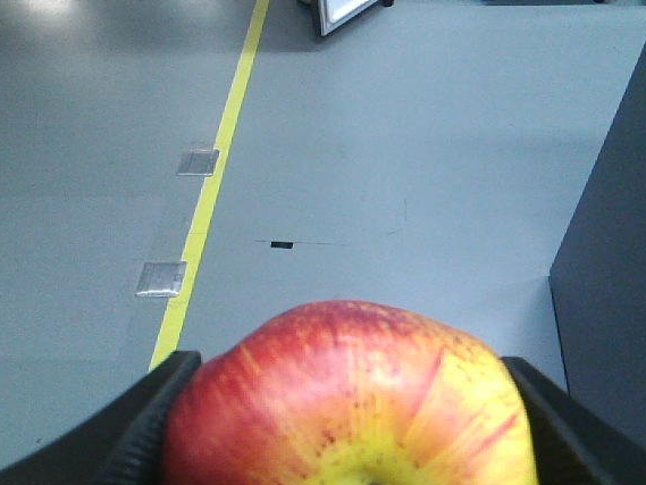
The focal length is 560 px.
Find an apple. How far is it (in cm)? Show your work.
Location: (358, 423)
Edge pixels: (167, 423), (527, 423)
Apparent size = 527 − 167 = 360 px
True size ≈ 6.7 cm
Depth = focal length × true size ÷ apparent size = 560 × 6.7 ÷ 360 = 10.4 cm
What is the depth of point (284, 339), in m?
0.105
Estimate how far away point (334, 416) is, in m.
0.096
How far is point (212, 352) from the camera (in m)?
1.406
